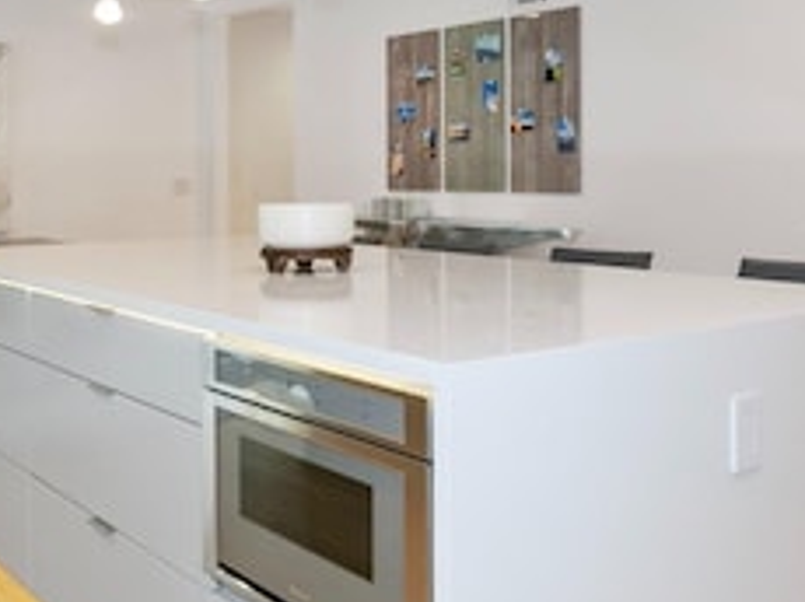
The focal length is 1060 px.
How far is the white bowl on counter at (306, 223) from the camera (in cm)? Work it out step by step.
Edge pixels: (257, 226), (354, 226)
Actual span ≈ 23.1 cm
Apparent span = 354 - 257 = 97 px
Depth = focal length * actual span / apparent span = 1060 * 23.1 / 97 = 252.4 cm
